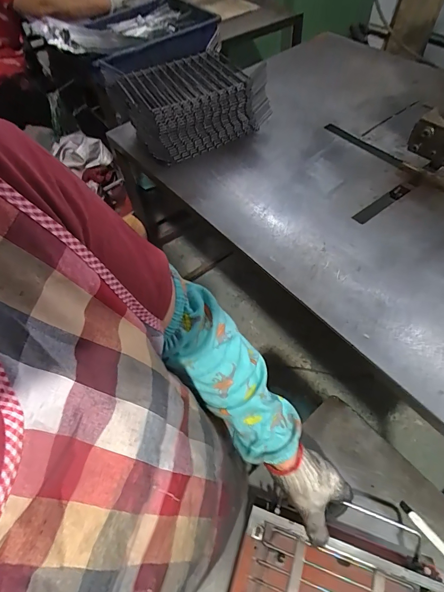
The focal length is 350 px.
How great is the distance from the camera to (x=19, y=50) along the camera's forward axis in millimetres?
1297

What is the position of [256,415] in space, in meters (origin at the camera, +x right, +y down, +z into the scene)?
(0.039, 0.138, 0.401)

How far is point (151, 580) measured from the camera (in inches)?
9.46

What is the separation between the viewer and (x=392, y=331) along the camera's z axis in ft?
1.67

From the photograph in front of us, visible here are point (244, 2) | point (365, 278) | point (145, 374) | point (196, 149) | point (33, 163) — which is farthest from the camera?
point (244, 2)

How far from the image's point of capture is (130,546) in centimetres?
22.3

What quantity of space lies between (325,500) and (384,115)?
87.3 centimetres

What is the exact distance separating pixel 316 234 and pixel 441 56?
2.42 metres

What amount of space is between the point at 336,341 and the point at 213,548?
111.0 cm

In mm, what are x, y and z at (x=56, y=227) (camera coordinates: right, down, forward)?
(-95, -39, 201)

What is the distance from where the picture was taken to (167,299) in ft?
1.03

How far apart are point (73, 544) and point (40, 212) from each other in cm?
18.2

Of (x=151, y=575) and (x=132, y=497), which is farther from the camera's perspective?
(x=151, y=575)

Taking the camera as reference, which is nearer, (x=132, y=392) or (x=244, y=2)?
(x=132, y=392)

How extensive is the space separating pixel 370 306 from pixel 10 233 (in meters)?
0.49

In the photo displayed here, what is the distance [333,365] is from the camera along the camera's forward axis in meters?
1.38

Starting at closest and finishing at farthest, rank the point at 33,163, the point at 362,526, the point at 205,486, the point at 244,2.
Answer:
the point at 33,163
the point at 205,486
the point at 362,526
the point at 244,2

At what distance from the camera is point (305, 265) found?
594mm

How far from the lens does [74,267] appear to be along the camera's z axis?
0.677 ft

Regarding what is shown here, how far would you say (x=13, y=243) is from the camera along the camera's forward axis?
0.18 m

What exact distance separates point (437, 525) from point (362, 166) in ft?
2.11

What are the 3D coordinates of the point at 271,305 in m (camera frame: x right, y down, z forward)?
(0.204, 0.041, 1.452)

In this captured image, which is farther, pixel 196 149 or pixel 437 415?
pixel 196 149
